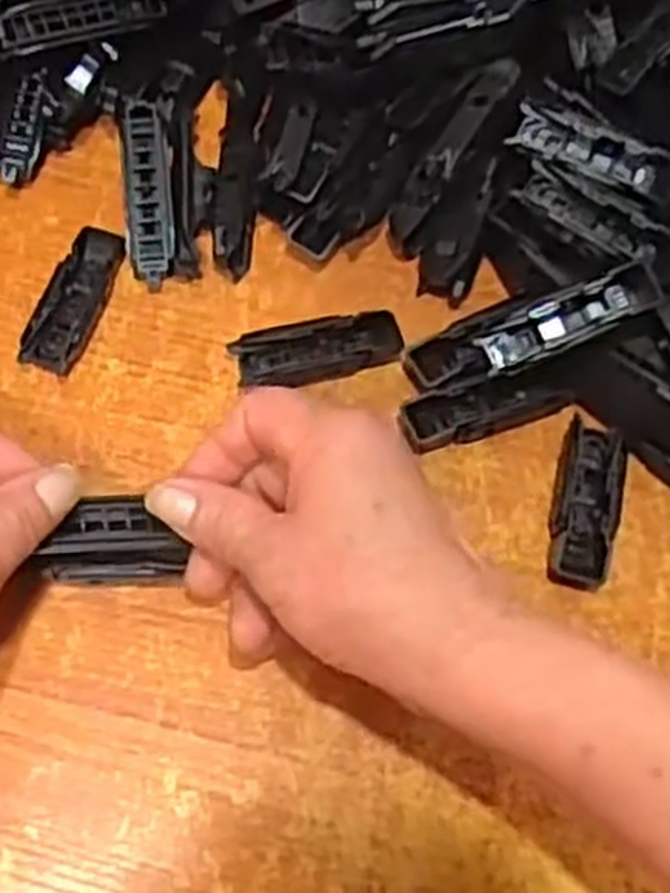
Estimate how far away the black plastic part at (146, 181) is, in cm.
44.1
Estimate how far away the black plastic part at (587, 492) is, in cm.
39.6
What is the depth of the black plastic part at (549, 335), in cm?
40.7
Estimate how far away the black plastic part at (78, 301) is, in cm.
42.9
